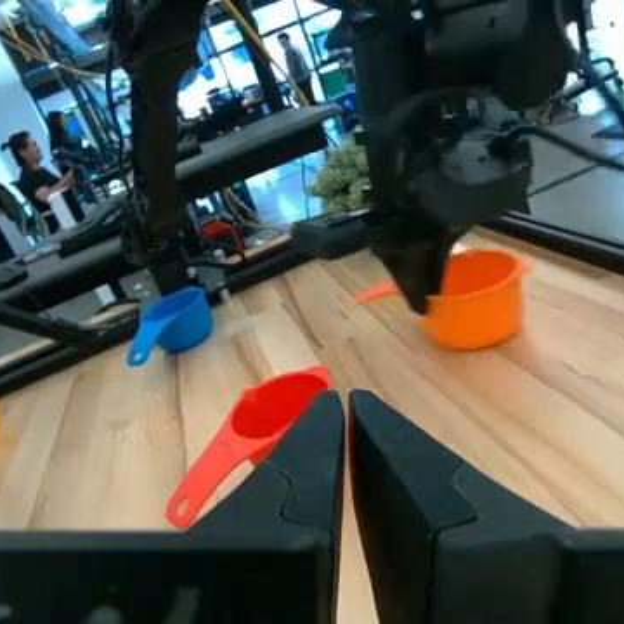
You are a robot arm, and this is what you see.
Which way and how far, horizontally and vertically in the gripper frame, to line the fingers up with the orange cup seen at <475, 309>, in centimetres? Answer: In the gripper's frame, pointing the fingers straight at the orange cup seen at <475, 309> calls for a shift of 12.5cm right and 8.9cm down.
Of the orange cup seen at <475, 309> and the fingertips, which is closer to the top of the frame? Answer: The orange cup seen at <475, 309> is nearer the top of the frame than the fingertips.
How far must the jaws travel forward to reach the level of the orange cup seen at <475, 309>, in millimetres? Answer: I'd say 302mm.
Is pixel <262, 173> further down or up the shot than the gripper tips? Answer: In the shot, pixel <262, 173> appears further up.
